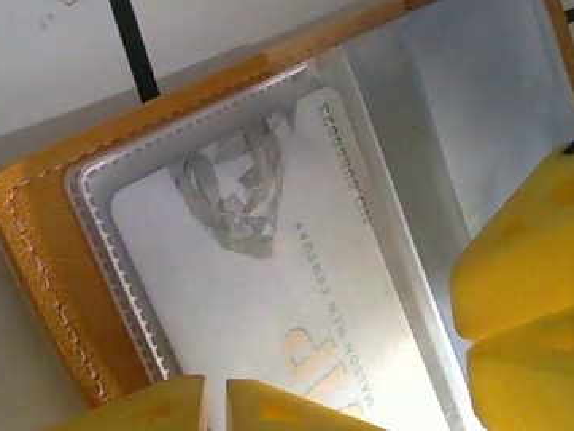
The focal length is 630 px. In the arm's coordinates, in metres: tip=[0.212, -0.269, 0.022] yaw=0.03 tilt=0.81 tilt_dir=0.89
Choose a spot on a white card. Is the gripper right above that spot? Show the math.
White card: at (248, 236)
Where the gripper would land: (167, 392)
Gap right in the picture ≈ 0.011 m
Gap up in the picture ≈ 0.027 m
Picture right, in the arm's axes = (cos(yaw), sin(yaw)) = (cos(0.03), sin(0.03)) = (1.000, 0.030)
Picture up, in the arm's axes = (-sin(yaw), cos(yaw)) = (-0.030, 1.000)
Move = gap right * picture right + gap up * picture up = 0.011 * (1.000, 0.030) + 0.027 * (-0.030, 1.000) = (0.010, 0.027) m
Goal = tip + move = (0.212, -0.269) + (0.010, 0.027) = (0.222, -0.242) m
Length of the move = sqrt(0.010^2 + 0.027^2) = 0.029 m
Lined up (within 0.02 m)? 0.029 >= 0.02, so no
